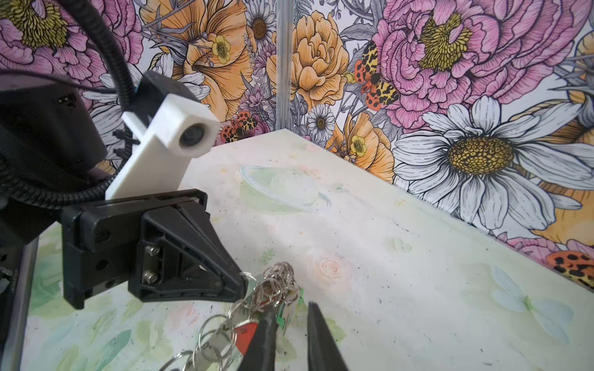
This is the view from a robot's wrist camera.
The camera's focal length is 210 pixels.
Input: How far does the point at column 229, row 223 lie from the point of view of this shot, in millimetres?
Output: roughly 428mm
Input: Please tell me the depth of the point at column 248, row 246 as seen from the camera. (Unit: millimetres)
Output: roughly 386mm
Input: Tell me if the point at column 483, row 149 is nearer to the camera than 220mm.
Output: no
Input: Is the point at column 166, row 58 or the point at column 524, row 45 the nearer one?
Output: the point at column 524, row 45
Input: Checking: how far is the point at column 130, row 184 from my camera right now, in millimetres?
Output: roughly 146mm
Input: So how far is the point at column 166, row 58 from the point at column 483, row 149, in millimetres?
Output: roughly 776mm
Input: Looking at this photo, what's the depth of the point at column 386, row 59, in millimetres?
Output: roughly 511mm
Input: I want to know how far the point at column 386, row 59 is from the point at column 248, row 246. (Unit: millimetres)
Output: roughly 525mm
